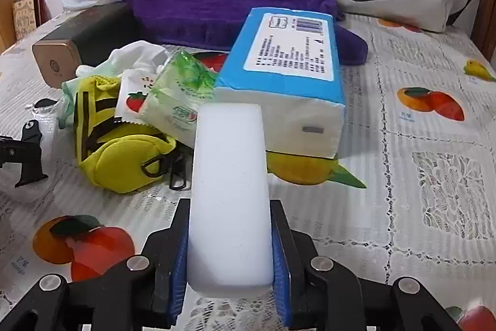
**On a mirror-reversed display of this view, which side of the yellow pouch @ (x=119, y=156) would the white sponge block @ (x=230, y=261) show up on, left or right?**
left

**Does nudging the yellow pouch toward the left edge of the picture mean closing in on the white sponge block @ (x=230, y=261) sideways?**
no

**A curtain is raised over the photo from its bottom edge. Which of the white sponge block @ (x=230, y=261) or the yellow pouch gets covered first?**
the white sponge block

